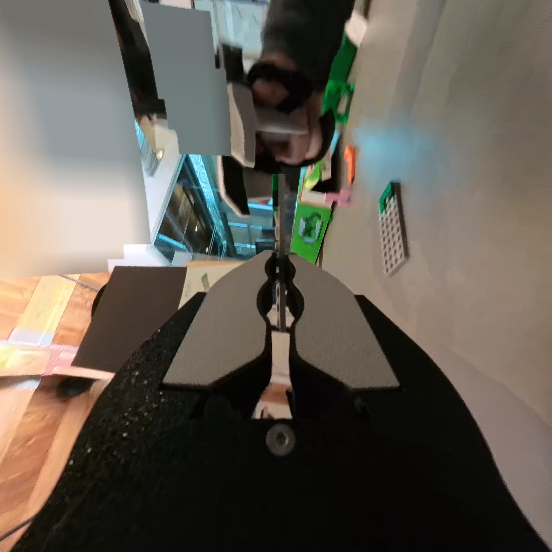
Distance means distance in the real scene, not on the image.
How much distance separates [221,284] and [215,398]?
0.048 metres

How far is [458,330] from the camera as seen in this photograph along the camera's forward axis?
123 mm

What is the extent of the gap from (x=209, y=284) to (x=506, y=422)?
586 mm

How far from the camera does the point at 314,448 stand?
49 mm

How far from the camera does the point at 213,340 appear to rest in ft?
0.250

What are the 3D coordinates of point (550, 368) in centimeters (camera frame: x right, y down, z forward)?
(9.2, 3.1, 8.1)

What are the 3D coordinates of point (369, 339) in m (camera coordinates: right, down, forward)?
(0.030, 0.020, 0.077)

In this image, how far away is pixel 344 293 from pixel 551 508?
9.0 cm

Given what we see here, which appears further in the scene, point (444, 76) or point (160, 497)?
point (444, 76)

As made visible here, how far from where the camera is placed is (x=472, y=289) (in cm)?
11.7

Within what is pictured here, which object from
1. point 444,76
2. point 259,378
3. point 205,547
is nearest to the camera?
point 205,547

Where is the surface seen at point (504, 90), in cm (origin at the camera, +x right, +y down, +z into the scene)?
(10.8, -8.8, 11.2)

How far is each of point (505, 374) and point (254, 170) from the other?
199 millimetres

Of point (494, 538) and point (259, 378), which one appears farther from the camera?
point (259, 378)

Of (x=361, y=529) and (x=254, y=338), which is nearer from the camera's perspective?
(x=361, y=529)

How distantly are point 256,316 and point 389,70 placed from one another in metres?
0.339

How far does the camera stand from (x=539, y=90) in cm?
9.5

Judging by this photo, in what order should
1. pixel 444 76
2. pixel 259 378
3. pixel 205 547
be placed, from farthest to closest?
pixel 444 76
pixel 259 378
pixel 205 547

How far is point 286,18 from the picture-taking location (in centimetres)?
20.1

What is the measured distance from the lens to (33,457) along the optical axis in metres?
3.005

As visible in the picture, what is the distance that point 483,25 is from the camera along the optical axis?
0.427 feet

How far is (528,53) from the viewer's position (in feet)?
0.334

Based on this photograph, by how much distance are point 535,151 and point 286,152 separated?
16.7 cm
